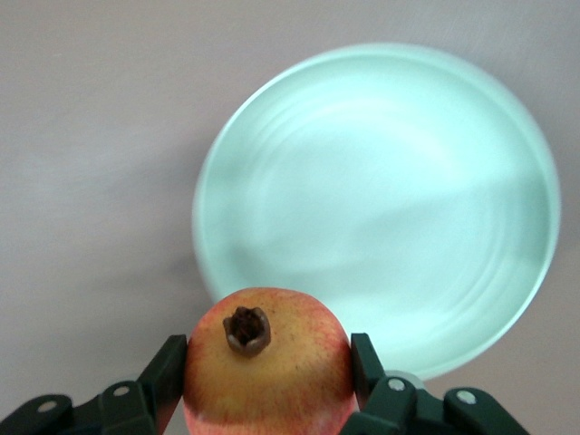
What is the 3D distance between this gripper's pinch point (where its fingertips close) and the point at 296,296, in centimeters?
3.4

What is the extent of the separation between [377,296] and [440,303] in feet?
0.14

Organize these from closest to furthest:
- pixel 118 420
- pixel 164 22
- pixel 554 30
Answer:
1. pixel 118 420
2. pixel 554 30
3. pixel 164 22

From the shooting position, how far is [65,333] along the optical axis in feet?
1.04

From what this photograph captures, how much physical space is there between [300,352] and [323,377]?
1.1cm

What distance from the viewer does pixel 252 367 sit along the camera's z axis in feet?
0.40

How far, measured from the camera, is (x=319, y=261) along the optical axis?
10.00 inches

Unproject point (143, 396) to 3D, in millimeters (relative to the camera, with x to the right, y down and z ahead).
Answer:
(-46, 55, 107)

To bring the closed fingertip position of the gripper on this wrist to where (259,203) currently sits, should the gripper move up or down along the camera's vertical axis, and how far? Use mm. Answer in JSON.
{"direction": "up", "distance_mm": 71}

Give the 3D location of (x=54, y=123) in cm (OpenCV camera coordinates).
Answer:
(-18.0, -7.2, 26.4)

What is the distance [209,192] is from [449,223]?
16.4 cm

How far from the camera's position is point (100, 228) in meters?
0.28

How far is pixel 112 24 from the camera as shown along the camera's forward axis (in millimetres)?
237

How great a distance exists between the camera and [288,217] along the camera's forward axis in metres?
0.25

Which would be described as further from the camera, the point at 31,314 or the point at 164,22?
the point at 31,314

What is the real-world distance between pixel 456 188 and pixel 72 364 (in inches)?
14.33

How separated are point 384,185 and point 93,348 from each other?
29.3 cm

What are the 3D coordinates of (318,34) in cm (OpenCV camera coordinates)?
(1.7, -11.5, 21.8)

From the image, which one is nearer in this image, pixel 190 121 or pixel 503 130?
pixel 503 130

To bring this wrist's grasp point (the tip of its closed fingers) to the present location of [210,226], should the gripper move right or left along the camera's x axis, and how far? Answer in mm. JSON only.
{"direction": "left", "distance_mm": 47}

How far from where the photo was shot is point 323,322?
0.14 m

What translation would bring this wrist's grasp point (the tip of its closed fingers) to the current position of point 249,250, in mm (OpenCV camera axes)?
(-20, -37, 94)

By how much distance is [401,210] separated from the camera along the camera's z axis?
0.24 m

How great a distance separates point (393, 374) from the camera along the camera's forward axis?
0.12 m

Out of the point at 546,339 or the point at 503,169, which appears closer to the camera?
the point at 503,169

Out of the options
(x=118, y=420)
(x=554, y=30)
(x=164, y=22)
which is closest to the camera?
(x=118, y=420)

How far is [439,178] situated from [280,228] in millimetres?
112
